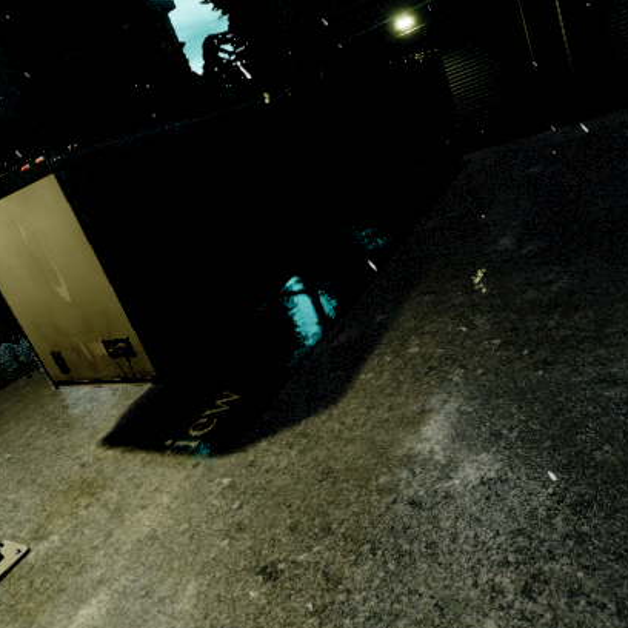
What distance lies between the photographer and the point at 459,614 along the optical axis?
3227mm

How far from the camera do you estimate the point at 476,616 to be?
10.4 ft

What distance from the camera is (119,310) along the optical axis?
503 centimetres

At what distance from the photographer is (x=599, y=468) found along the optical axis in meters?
3.73

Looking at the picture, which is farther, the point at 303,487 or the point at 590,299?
the point at 590,299

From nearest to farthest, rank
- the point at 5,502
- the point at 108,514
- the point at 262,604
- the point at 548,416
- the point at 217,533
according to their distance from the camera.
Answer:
the point at 262,604 → the point at 548,416 → the point at 217,533 → the point at 108,514 → the point at 5,502

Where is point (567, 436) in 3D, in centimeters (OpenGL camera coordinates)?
(204, -96, -411)

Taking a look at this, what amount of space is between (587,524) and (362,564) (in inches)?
61.1

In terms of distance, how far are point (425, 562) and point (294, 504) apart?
4.49ft

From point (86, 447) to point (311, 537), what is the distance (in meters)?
4.36

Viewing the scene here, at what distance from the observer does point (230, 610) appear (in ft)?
12.8

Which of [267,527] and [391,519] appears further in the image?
[267,527]

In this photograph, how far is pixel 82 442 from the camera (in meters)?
7.39

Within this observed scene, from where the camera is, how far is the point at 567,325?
5445 millimetres

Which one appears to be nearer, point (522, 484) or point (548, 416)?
point (522, 484)

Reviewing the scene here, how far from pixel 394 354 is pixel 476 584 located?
317 cm

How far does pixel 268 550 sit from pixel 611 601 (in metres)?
2.43

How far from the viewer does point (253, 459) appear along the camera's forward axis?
5.45 meters

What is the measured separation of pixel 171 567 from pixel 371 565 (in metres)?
1.83

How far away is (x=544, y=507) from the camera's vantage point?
3.64 meters

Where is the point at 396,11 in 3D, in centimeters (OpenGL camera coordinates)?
(280, 1030, -1561)

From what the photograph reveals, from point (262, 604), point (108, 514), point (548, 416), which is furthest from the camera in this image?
point (108, 514)

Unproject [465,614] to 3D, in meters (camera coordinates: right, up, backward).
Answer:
(0.92, -1.79, -3.21)
